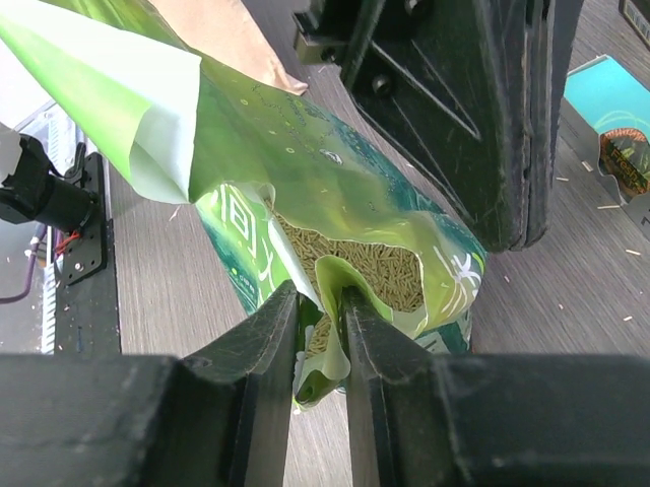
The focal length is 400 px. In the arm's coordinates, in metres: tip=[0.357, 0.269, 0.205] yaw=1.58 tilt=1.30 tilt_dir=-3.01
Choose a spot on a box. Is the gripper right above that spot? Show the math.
Box: at (605, 103)
Going straight down, the gripper lands at: (413, 353)
Gap right in the image ≈ 0.152 m
Gap up in the image ≈ 0.153 m
Image right, in the arm's axes = (cos(yaw), sin(yaw)) = (cos(1.58), sin(1.58)) = (-0.009, 1.000)
Image up, in the arm's axes = (-sin(yaw), cos(yaw)) = (-1.000, -0.009)
Move = gap right · image right + gap up · image up = 0.152 · (-0.009, 1.000) + 0.153 · (-1.000, -0.009) = (-0.154, 0.151) m
New position = tip + move = (0.357, 0.269) + (-0.154, 0.151) = (0.203, 0.420) m
Length of the move = √((-0.154)² + 0.151²) = 0.216 m
Lined up (within 0.02 m)? 0.216 ≥ 0.02, so no
